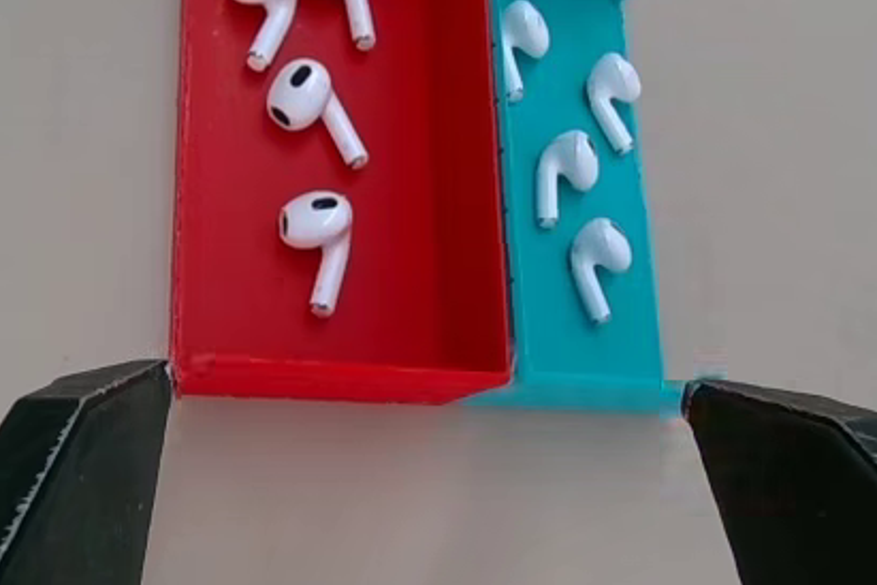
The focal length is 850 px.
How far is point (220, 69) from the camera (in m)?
0.22
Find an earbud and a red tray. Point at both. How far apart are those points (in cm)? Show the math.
Earbud: pixel (316, 218), depth: about 21.1 cm
Red tray: pixel (417, 334), depth: about 22.6 cm
Gap in the image plane: about 3.8 cm
Depth gap = 22.6 - 21.1 = 1.5 cm
Distance = sqrt(gap in the image plane^2 + depth gap^2) = sqrt(3.8^2 + 1.5^2) = 4.1 cm
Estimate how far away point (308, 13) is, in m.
0.24
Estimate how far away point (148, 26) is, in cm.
22.1
